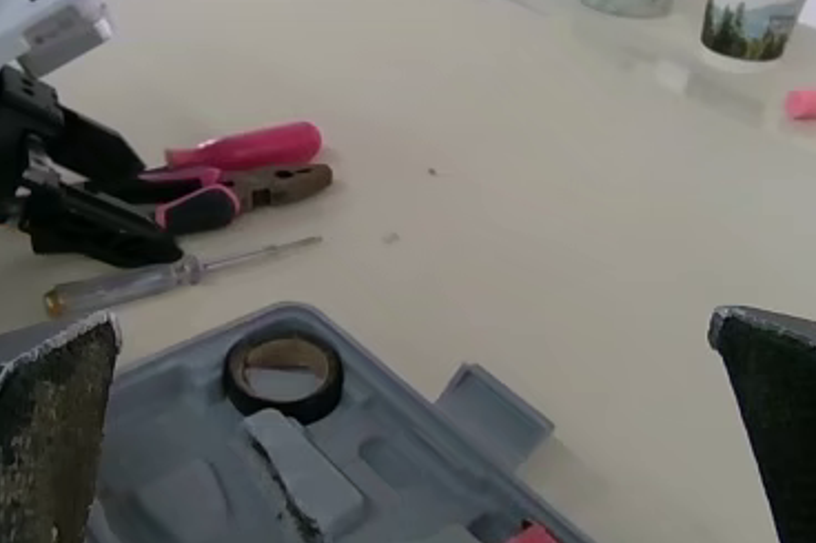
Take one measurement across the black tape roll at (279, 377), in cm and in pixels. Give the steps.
True size ≈ 4.4 cm
Endpoints: (225, 377), (342, 377)
Apparent size = 342 - 225 = 117 px
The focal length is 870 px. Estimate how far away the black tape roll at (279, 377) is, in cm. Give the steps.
Depth = focal length · true size / apparent size = 870 · 4.4 / 117 = 32.7 cm
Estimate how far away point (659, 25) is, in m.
0.740
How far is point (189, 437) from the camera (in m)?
0.314
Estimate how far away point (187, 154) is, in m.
0.449
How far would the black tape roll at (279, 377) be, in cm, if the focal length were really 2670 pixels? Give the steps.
Depth = focal length · true size / apparent size = 2670 · 4.4 / 117 = 100.4 cm
